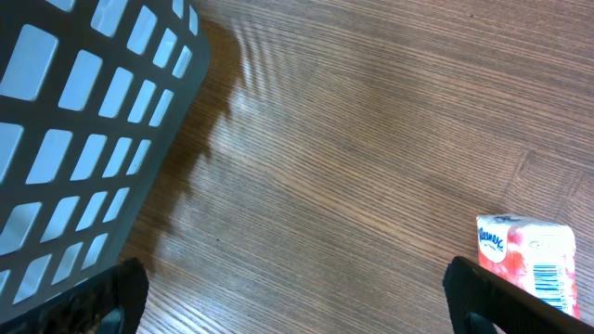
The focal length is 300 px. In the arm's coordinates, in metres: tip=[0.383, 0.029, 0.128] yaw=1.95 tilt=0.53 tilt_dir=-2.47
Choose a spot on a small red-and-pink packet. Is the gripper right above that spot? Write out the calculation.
Small red-and-pink packet: at (526, 245)
Going straight down, the gripper lands at: (326, 221)
Gap right in the image ≈ 0.113 m
Gap up in the image ≈ -0.004 m
Image right, in the arm's axes = (cos(yaw), sin(yaw)) = (cos(1.95), sin(1.95)) = (-0.370, 0.929)
Image up, in the arm's axes = (-sin(yaw), cos(yaw)) = (-0.929, -0.370)
Move = gap right · image right + gap up · image up = 0.113 · (-0.370, 0.929) + (-0.004) · (-0.929, -0.370) = (-0.038, 0.106) m
Goal = tip + move = (0.383, 0.029) + (-0.038, 0.106) = (0.345, 0.135) m
Length of the move = √((-0.038)² + 0.106²) = 0.113 m
Lined up (within 0.02 m)? 0.113 ≥ 0.02, so no
